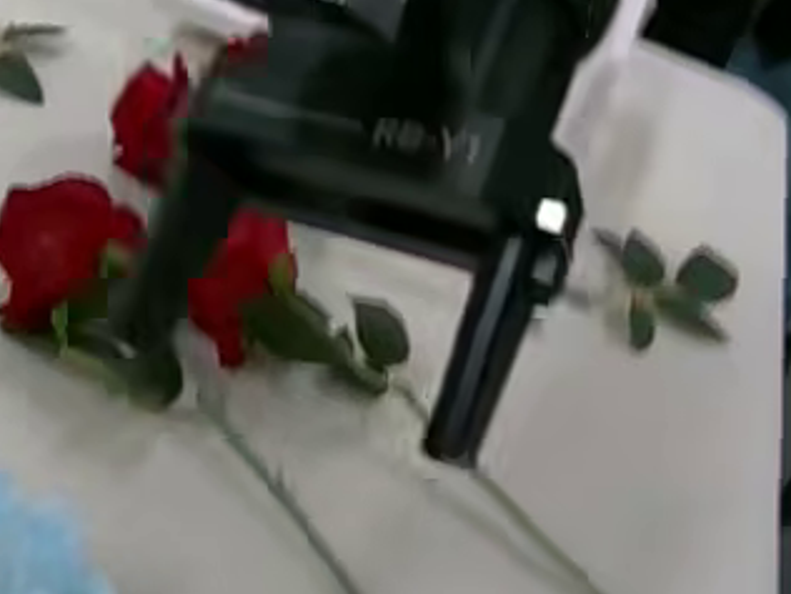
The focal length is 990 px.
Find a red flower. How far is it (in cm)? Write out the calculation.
Location: (143, 119)
Edge pixels: (130, 172), (160, 69)
Apparent span = √((160 − 130)² + (172 − 69)²) = 107 px
True span ≈ 7.0 cm
Distance = focal length × true span / apparent span = 990 × 7.0 / 107 = 64.8 cm
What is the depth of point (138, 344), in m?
0.288
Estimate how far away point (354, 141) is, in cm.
27.2
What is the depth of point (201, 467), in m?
0.488
